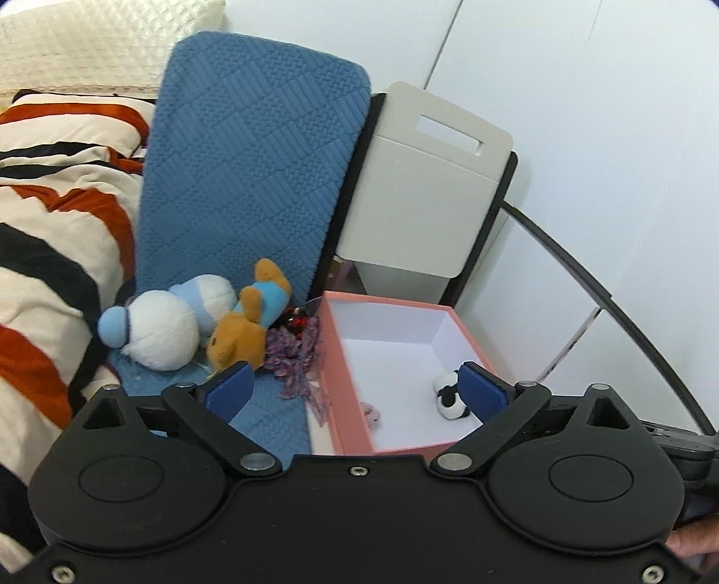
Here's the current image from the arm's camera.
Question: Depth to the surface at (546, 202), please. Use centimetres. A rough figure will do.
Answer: 65

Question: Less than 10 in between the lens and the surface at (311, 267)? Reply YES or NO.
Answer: NO

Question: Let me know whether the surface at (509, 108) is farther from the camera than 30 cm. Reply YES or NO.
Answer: YES

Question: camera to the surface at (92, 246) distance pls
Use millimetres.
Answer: 445

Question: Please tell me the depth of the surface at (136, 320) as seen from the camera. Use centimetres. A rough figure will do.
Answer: 44

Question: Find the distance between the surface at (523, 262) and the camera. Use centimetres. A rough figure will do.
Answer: 70

